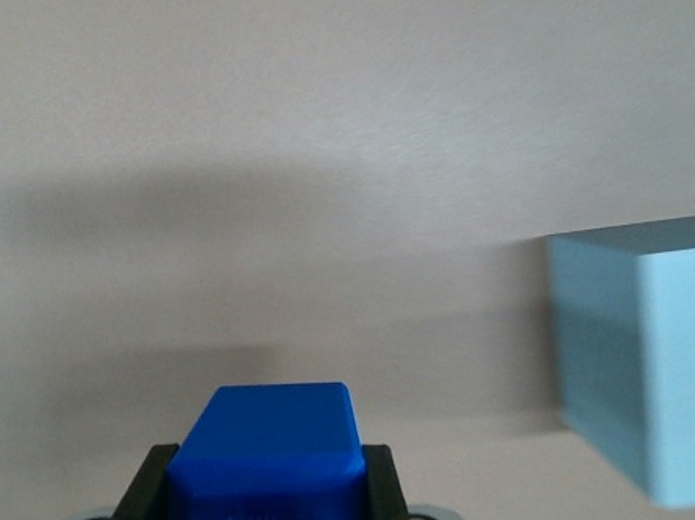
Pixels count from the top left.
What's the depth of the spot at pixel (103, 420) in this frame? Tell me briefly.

Somewhere near 275 mm.

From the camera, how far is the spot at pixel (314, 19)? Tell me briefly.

About 261 mm from the camera.

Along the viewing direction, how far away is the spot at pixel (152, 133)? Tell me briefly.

Looks like 262 mm.

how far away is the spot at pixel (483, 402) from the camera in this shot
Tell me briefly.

The depth is 287 mm.

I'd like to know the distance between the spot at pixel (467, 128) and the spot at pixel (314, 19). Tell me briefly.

About 83 mm apart.

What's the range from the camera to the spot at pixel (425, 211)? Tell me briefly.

It's 275 mm away.

